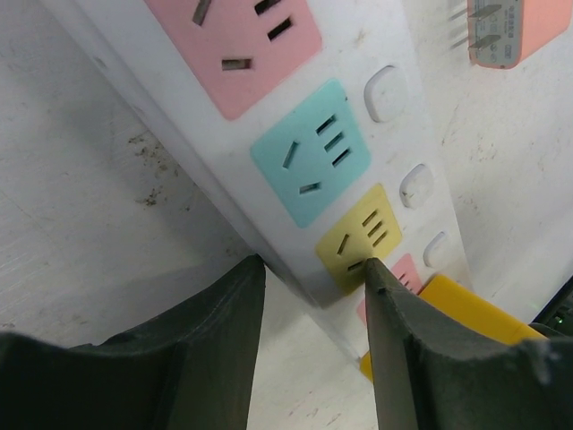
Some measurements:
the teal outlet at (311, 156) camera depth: 0.113 meters
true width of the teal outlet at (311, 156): 0.033 meters
